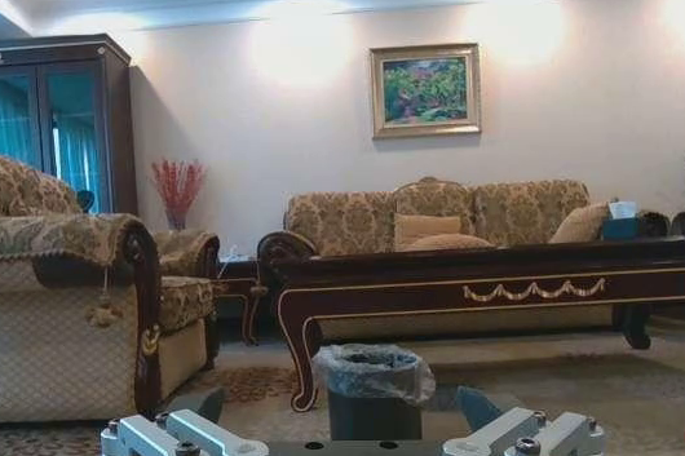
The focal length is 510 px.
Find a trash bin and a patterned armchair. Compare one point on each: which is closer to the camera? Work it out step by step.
Trash bin: pixel (379, 384), depth ≈ 110.5 cm
Patterned armchair: pixel (40, 313), depth ≈ 156.2 cm
Comparison: 110.5 < 156.2
Closer to the camera: trash bin
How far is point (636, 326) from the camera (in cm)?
237.6
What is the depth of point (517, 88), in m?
3.73
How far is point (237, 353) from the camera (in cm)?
283.3
